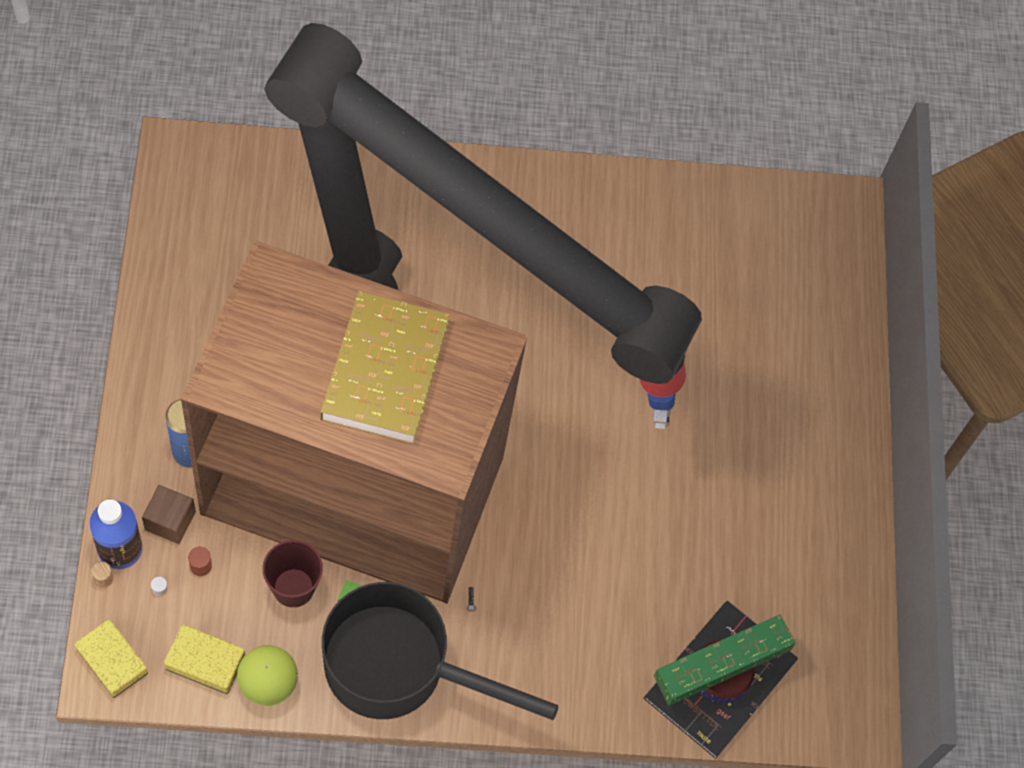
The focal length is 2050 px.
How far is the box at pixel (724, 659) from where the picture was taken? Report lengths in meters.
2.81 metres
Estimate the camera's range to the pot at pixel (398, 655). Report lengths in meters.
2.86 metres
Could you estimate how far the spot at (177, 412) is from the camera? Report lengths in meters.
2.84 metres
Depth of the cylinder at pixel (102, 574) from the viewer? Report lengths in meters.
2.84 metres
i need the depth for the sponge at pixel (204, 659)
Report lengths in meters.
2.80 metres
